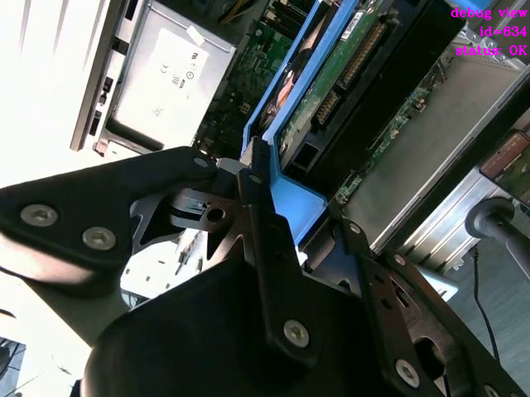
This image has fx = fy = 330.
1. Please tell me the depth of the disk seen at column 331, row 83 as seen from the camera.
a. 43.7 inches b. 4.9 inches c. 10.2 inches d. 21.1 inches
b.
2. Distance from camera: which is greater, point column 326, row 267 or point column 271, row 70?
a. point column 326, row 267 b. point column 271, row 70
b.
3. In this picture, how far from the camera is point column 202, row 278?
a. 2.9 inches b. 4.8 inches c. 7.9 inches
a.
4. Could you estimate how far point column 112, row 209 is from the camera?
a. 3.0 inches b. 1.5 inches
a.
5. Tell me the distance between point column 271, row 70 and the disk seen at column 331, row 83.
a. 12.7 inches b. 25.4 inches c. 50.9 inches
a.
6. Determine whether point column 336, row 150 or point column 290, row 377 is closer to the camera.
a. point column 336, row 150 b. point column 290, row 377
b.
